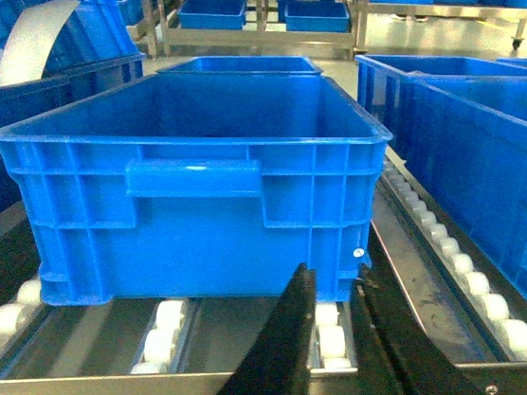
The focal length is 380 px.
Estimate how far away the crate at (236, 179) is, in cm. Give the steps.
Actual size ≈ 29.9 cm
Endpoints: (17, 183), (377, 178)
Size in the image = √((377 - 17)² + (183 - 178)²) = 360 px
Distance = focal length · actual size / size in the image = 380 · 29.9 / 360 = 31.6 cm
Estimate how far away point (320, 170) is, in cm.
31.3
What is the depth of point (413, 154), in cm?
69.5
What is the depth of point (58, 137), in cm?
29.0
